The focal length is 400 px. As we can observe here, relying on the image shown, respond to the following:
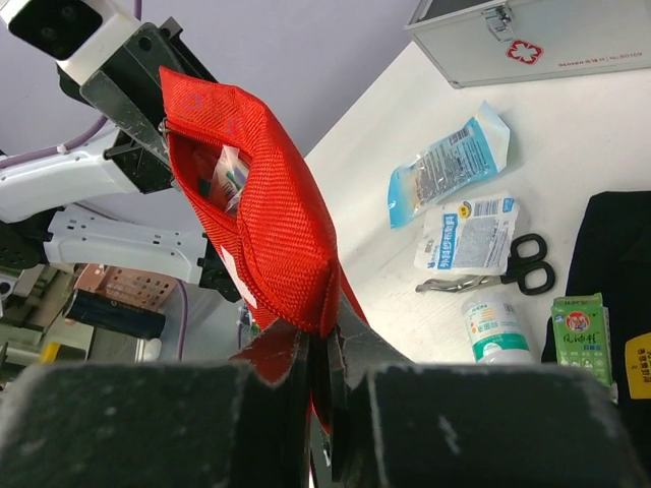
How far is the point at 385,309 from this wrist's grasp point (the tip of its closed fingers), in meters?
0.35

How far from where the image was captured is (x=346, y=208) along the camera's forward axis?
24.56 inches

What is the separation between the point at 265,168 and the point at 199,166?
7.5cm

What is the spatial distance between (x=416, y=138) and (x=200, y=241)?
1.118 ft

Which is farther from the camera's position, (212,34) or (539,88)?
(212,34)

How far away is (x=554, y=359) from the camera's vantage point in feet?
1.02

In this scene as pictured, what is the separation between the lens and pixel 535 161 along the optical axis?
41.7 centimetres

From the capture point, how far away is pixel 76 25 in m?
0.24

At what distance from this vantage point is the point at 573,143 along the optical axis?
0.39 meters

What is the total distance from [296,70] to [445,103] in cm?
30.3

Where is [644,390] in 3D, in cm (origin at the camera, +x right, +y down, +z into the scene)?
(19.9, 9.1, 24.5)

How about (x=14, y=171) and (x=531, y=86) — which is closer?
(x=14, y=171)

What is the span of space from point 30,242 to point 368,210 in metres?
0.44

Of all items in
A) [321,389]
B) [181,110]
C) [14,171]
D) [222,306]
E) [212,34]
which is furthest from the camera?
[222,306]

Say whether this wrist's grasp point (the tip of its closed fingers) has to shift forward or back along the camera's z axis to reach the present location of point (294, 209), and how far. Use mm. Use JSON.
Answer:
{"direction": "back", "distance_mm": 47}

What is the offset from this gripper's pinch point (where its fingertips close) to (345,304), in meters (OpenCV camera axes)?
(0.008, 0.001, -0.033)

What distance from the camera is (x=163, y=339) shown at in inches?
36.27

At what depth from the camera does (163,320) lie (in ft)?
3.13

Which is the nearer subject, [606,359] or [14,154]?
[606,359]

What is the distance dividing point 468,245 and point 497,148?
0.12 m

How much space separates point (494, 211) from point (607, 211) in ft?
0.33

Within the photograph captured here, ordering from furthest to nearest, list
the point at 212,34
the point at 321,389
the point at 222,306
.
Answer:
the point at 222,306
the point at 212,34
the point at 321,389

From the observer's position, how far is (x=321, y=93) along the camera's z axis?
0.76 metres

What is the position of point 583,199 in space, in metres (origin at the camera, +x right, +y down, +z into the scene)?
(0.239, -0.042, 0.365)

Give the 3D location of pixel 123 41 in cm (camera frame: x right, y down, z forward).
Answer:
(-12.6, -12.8, 24.6)

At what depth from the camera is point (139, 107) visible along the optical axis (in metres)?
0.25

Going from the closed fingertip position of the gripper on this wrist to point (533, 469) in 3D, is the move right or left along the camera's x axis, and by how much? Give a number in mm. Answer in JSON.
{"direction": "right", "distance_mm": 17}
